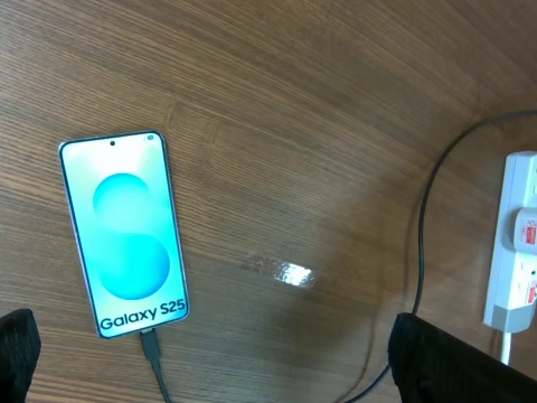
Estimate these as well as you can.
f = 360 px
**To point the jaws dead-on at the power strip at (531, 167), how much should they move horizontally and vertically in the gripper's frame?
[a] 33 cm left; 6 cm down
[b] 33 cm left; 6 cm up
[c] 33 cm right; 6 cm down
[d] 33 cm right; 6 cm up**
c

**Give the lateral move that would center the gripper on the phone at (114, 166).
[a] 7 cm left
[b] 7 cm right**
a

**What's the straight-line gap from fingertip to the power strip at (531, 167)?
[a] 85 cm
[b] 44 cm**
b

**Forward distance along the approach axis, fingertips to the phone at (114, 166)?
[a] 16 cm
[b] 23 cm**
a

